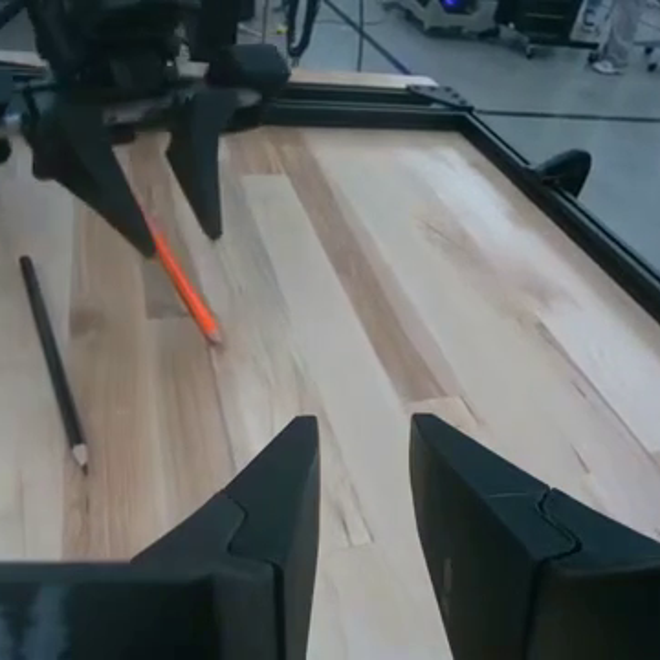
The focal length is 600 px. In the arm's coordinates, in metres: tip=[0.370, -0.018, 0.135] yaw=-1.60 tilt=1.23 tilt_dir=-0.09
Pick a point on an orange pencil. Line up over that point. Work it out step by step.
Orange pencil: pixel (182, 288)
Spot straight below the gripper: below the image
Gap right in the image ≈ -0.066 m
Gap up in the image ≈ 0.237 m
Image right, in the arm's axes = (cos(yaw), sin(yaw)) = (cos(-1.60), sin(-1.60)) = (-0.029, -1.000)
Image up, in the arm's axes = (-sin(yaw), cos(yaw)) = (1.000, -0.029)
Move = gap right * image right + gap up * image up = -0.066 * (-0.029, -1.000) + 0.237 * (1.000, -0.029) = (0.239, 0.059) m
Goal = tip + move = (0.370, -0.018) + (0.239, 0.059) = (0.609, 0.041) m
Length of the move = sqrt(0.239^2 + 0.059^2) = 0.246 m
Lined up to begin with (within 0.02 m)? 0.246 >= 0.02, so no
